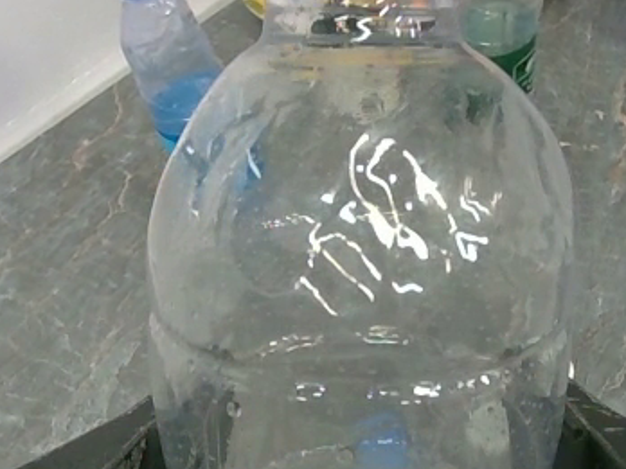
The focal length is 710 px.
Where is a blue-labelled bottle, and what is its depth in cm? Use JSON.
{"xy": [157, 38], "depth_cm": 42.0}
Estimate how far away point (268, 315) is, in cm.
7.7
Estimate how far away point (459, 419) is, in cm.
8.0
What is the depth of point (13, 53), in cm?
61.3
